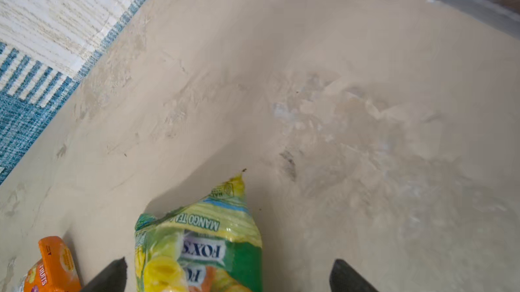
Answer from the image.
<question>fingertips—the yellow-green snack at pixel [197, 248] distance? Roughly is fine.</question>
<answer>45 mm.</answer>
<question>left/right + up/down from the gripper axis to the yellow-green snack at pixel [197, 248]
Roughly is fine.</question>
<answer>Left: 17 mm, down: 24 mm.</answer>
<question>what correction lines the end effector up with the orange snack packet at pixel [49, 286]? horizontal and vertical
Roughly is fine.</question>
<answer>Left: 177 mm, down: 126 mm.</answer>
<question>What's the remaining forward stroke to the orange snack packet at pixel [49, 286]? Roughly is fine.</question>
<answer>80 mm.</answer>
